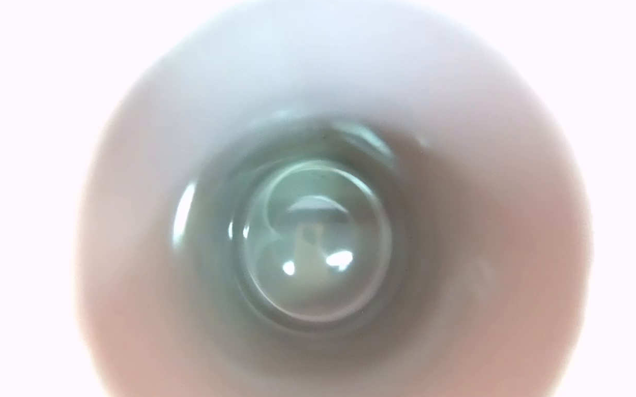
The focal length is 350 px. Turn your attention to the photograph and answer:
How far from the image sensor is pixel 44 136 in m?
0.17

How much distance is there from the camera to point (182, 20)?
17.8cm

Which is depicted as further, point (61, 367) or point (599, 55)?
point (599, 55)

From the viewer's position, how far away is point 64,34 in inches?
6.93

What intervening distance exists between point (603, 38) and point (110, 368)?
245 millimetres

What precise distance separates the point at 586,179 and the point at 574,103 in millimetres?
36

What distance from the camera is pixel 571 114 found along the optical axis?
0.18 m

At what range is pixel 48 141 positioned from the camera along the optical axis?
170mm

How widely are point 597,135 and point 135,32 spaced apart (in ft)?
0.76

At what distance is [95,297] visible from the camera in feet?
0.27

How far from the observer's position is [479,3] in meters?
0.18

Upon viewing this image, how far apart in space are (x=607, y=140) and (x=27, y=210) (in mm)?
284

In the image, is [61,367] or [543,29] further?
[543,29]

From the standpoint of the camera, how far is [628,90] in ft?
0.59

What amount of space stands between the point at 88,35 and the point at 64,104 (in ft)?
0.11

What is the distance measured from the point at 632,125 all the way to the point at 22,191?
0.30 meters

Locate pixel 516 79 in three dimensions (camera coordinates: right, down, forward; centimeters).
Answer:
(9.8, -5.4, 17.8)

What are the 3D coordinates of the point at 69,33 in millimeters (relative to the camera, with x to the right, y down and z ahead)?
(-121, -74, 176)

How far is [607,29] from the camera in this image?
183 millimetres

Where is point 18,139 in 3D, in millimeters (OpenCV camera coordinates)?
(-144, -26, 170)
